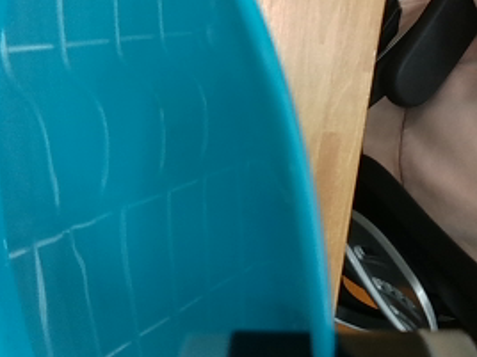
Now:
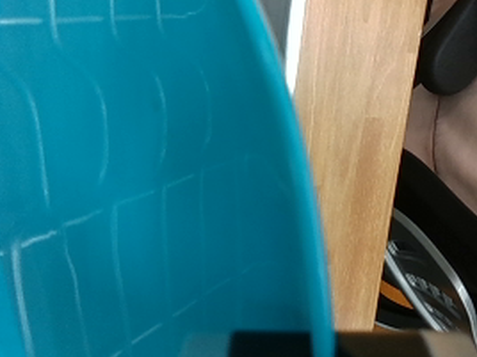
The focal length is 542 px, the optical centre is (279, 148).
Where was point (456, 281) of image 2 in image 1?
[416, 285]
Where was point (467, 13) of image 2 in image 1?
[429, 29]
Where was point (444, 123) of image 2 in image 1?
[409, 133]
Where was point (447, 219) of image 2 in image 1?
[409, 226]
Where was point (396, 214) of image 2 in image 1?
[362, 220]
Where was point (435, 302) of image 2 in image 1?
[399, 305]
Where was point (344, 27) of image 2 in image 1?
[301, 48]
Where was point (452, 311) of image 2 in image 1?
[414, 314]
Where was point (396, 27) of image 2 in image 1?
[351, 48]
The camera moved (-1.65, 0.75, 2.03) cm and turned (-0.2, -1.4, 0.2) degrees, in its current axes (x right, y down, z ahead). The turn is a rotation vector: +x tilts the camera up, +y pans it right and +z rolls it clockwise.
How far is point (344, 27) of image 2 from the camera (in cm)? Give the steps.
Match in image 1: (301, 48)
Lens distortion: small
Corrected for the turn = (301, 48) rotated by (0.2, 1.4, -0.2) degrees = (314, 46)
Parallax in x = 314 - 344 = -30 px
Pixels from centre = 314 - 279 = 35 px
Depth = (focal length * move right - pixels from centre * move ahead) / parallax = (542 * (-1.65) - 35 * 2.03) / (-30) = (-894.3 - 71.05) / (-30) = -965.35 / (-30) = 32.2 cm
